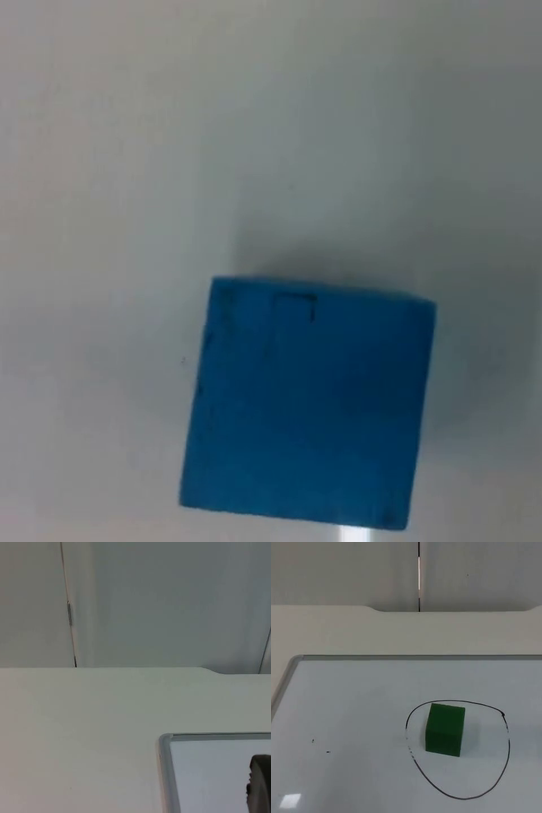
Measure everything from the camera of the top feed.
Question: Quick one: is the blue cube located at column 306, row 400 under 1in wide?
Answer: nope

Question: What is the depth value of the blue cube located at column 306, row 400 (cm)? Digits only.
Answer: 14.1

